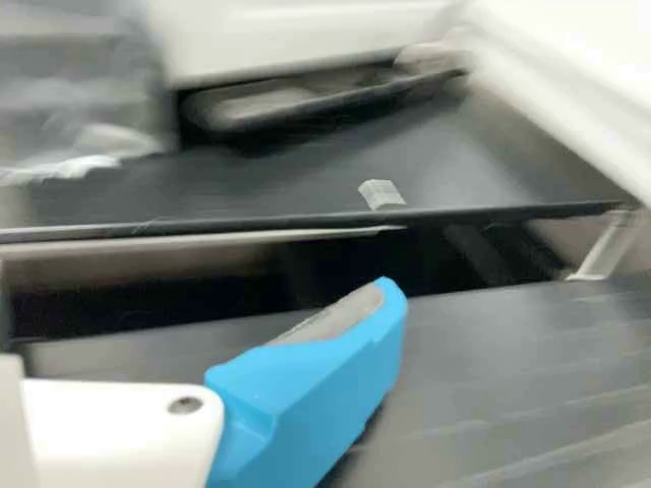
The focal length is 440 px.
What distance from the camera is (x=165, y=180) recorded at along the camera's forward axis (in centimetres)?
21.9
